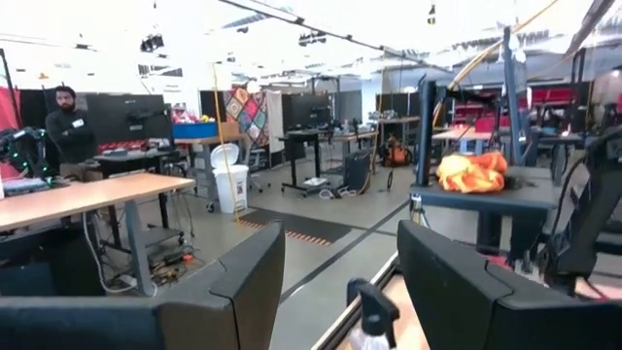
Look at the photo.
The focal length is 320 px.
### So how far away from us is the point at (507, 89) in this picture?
~1.05 meters

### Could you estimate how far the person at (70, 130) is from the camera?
~2.74 meters

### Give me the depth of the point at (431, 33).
~4.90 meters

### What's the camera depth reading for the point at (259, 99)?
~5.65 meters

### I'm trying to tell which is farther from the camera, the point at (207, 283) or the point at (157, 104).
the point at (157, 104)

